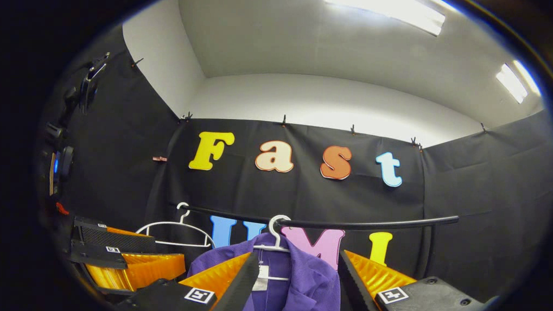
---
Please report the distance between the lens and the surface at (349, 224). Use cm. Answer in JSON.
{"value_cm": 32.3}
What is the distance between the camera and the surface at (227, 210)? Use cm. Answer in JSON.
{"value_cm": 88.3}
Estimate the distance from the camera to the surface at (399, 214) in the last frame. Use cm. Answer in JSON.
{"value_cm": 80.7}
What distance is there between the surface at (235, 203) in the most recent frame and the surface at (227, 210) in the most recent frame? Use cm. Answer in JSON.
{"value_cm": 6.0}
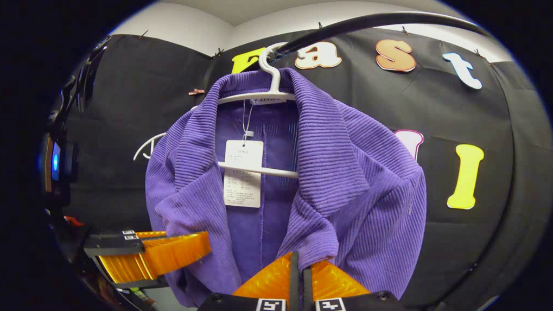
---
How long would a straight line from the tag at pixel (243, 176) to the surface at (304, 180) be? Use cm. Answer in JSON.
{"value_cm": 9.8}
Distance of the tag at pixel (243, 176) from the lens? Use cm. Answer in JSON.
{"value_cm": 21.7}
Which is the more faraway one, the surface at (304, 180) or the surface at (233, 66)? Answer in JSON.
{"value": "surface at (233, 66)"}
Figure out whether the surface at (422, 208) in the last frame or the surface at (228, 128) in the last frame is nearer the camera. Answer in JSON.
{"value": "surface at (422, 208) in the last frame"}
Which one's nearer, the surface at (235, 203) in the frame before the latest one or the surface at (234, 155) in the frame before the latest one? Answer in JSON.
{"value": "surface at (235, 203) in the frame before the latest one"}
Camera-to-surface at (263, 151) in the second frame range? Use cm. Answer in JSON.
{"value_cm": 21.4}
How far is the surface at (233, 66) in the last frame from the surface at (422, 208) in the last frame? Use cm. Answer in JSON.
{"value_cm": 115.1}
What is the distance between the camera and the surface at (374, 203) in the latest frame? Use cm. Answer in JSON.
{"value_cm": 15.5}
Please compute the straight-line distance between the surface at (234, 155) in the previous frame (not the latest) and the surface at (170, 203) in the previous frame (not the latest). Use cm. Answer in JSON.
{"value_cm": 54.4}
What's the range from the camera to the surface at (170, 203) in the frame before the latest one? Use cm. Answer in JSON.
{"value_cm": 89.2}
